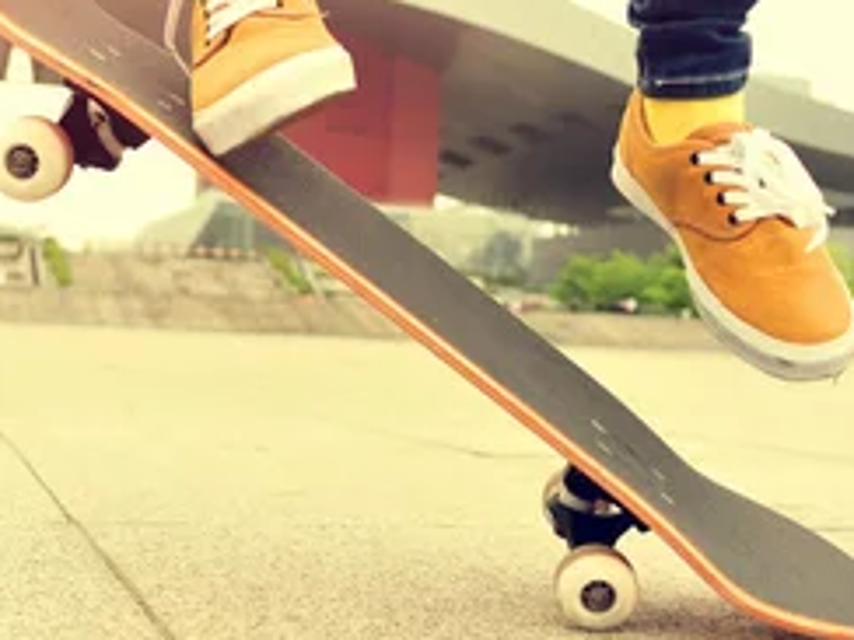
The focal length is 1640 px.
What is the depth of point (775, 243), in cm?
111.5
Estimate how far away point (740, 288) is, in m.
1.13
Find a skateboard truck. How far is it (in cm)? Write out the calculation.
Location: (589, 550)
Edges: (572, 466), (607, 627)
Span in the image = sqrt((607 - 572)^2 + (627 - 466)^2) = 165 px
Real span ≈ 10.0 cm
Depth = focal length * real span / span in the image = 1640 * 10.0 / 165 = 99.4 cm
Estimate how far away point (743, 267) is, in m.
1.13
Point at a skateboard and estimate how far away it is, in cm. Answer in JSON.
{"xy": [390, 278], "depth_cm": 108.5}
